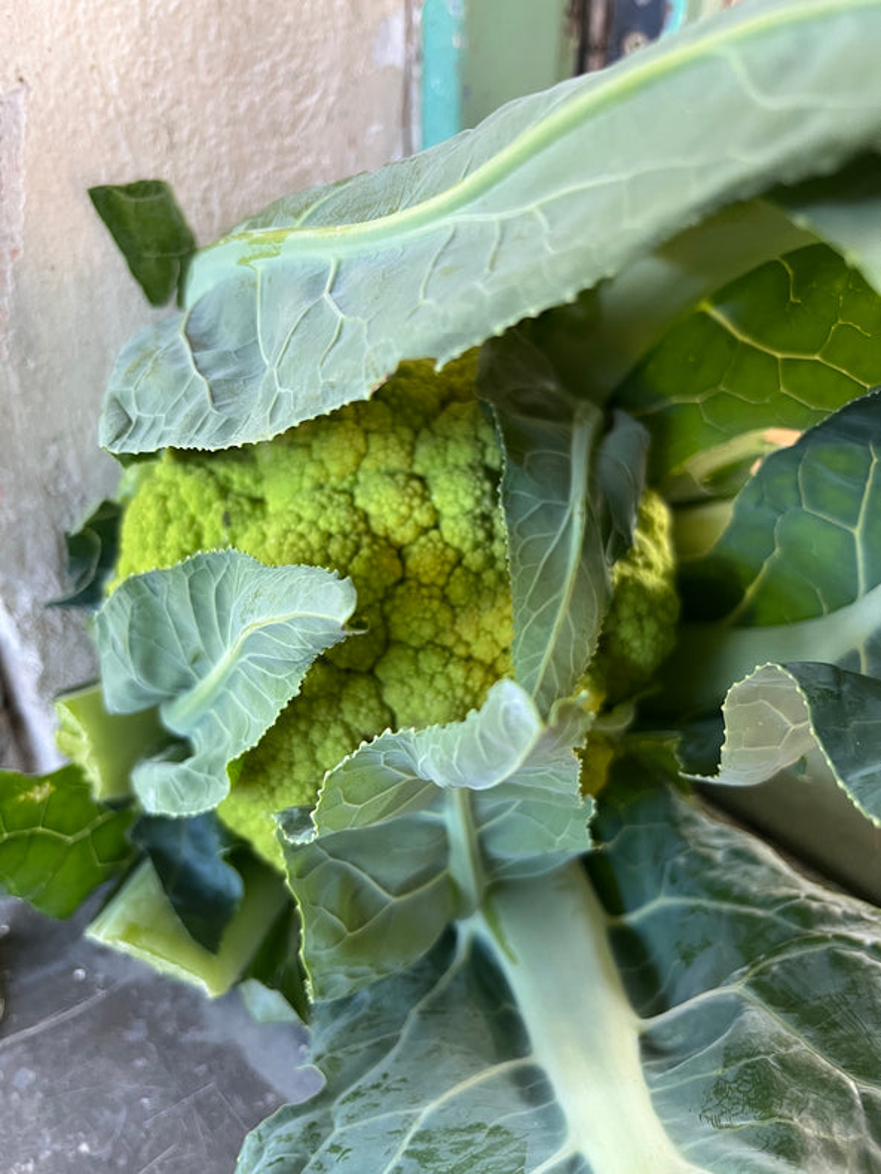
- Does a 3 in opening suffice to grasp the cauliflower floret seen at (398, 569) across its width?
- No.
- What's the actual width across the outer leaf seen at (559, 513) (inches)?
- Roughly 1.4 in.
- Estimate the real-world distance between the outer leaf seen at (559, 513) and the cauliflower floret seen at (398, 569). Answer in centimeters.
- Roughly 5.1 cm.
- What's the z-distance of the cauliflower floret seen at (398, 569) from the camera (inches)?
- Roughly 13.8 in.
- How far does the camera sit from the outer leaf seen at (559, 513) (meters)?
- Roughly 0.331 m.
